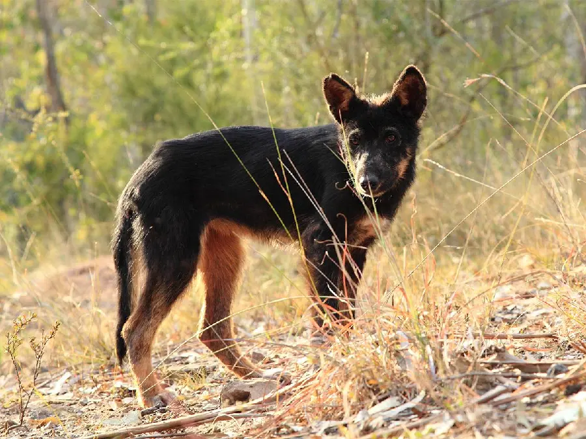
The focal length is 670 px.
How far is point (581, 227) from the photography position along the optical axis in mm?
4832

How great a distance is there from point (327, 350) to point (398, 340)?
1.13ft

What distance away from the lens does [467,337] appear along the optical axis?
3252 millimetres

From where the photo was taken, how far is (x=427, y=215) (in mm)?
7918

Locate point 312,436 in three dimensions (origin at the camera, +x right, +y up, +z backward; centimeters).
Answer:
(8, -90, -278)

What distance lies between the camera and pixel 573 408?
2.47 m

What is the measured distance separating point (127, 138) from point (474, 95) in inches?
296

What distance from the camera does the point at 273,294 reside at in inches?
248

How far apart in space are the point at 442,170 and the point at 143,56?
8236 millimetres

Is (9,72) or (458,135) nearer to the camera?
(458,135)

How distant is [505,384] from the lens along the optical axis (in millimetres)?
2820

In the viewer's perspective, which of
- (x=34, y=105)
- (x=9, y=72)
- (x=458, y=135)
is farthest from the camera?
(x=9, y=72)

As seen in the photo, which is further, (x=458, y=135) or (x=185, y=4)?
(x=185, y=4)

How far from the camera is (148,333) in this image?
456cm

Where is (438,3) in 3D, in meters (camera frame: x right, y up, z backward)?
(1.93, 2.86, -8.91)

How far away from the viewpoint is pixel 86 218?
1270 cm

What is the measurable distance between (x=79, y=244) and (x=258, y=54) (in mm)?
5524

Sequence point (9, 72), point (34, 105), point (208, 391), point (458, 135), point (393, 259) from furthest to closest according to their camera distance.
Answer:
1. point (9, 72)
2. point (34, 105)
3. point (458, 135)
4. point (208, 391)
5. point (393, 259)

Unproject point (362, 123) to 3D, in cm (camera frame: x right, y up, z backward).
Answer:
(47, 65, -460)

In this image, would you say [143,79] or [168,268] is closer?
[168,268]

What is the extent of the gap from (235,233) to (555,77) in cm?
1013

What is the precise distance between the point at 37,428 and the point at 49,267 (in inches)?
248

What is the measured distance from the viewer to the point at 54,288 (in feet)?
21.8
